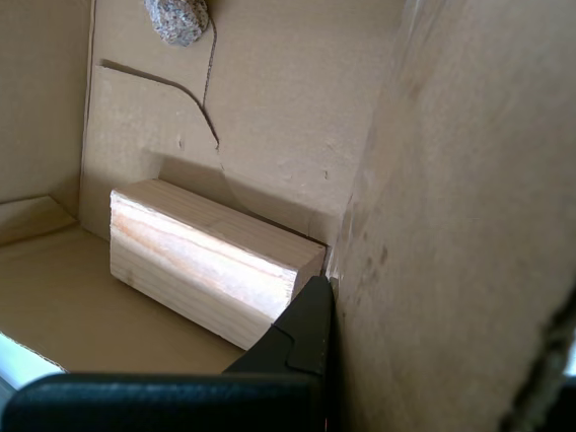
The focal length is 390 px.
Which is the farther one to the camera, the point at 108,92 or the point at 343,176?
the point at 108,92

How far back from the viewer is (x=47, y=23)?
0.772 ft

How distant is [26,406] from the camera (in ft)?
0.12

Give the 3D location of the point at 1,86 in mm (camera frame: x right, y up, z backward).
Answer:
(-160, 72, -229)

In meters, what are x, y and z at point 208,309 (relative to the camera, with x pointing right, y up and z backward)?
(-0.045, -0.054, -0.229)

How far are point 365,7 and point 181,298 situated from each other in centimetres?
18.3

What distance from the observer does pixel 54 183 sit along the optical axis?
0.28m

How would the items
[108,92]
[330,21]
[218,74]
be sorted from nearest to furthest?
[330,21], [218,74], [108,92]

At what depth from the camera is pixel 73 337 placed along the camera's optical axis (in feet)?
0.71

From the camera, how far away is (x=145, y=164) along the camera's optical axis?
0.27m

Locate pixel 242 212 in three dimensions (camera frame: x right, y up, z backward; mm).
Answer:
(-27, 2, -247)

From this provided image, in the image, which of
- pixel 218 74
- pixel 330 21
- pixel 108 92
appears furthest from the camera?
pixel 108 92

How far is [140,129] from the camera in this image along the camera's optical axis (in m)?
0.26

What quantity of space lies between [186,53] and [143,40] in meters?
0.03

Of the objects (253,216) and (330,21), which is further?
(253,216)

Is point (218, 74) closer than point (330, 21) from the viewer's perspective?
No

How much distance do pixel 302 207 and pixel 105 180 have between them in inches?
6.06

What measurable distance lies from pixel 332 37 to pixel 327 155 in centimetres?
5.8

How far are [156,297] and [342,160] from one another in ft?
0.46

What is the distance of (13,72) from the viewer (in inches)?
9.09

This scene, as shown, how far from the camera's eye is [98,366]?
203 millimetres

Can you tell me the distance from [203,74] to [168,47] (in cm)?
2.8

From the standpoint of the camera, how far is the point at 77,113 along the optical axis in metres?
0.28
